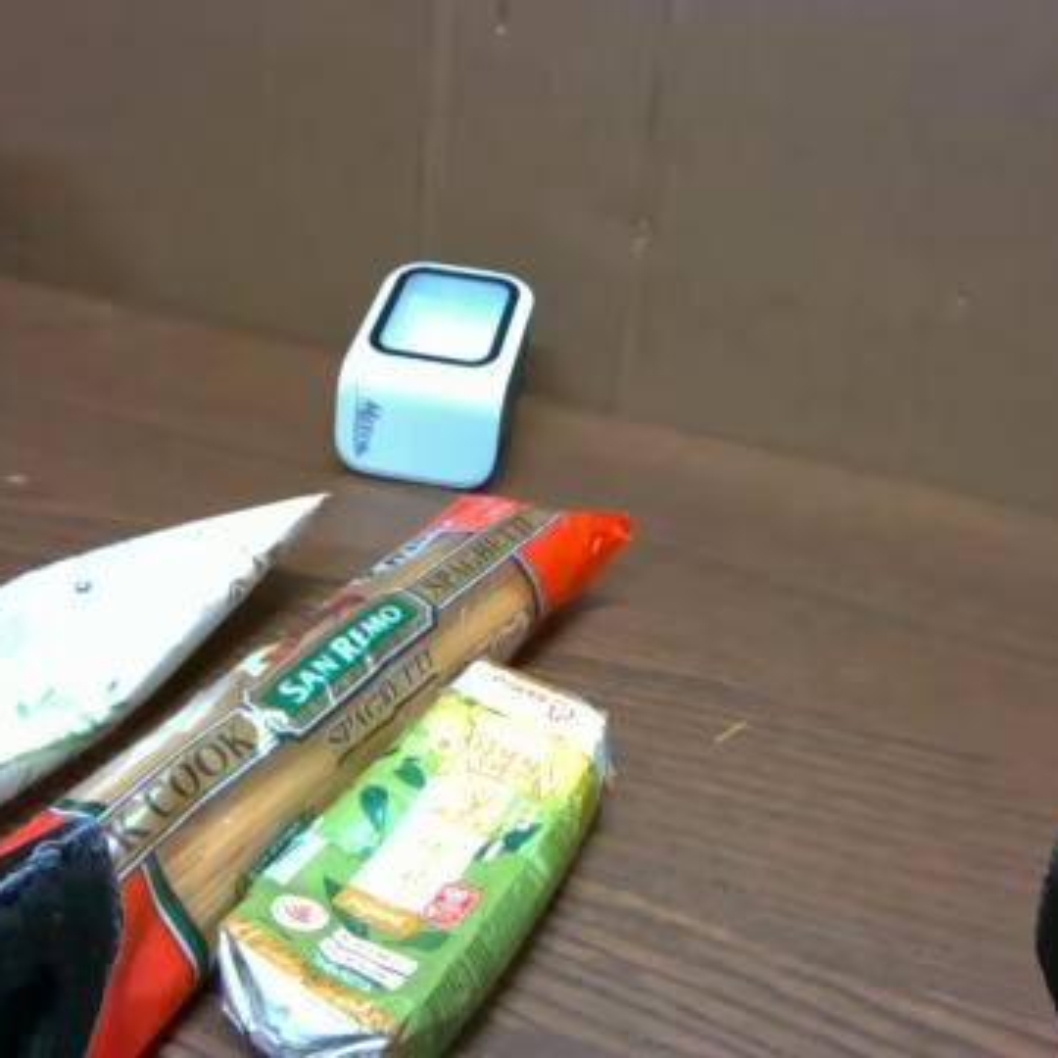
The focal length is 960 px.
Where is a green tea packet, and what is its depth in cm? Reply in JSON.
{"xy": [377, 930], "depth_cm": 24.4}
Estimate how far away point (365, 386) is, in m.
0.499
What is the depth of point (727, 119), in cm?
54.3
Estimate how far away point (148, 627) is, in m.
0.330
